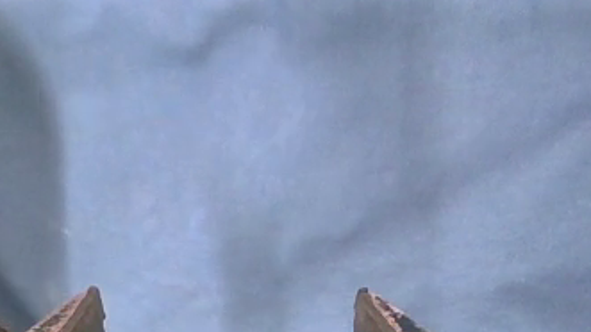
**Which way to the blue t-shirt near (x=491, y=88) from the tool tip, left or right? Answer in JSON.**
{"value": "right"}

